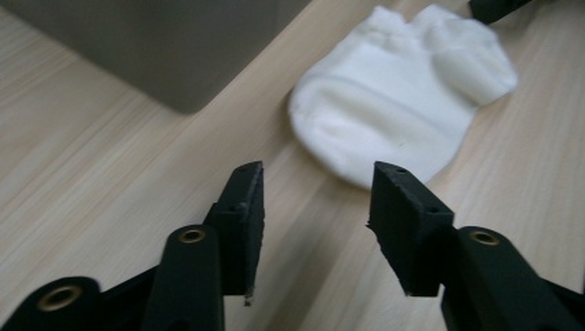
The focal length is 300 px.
How wide is the white sock, so I know how far to open the claw (inches)? 3.4 inches
Please tell me the depth of the white sock as seen from the camera. Use inches. 5.7 inches
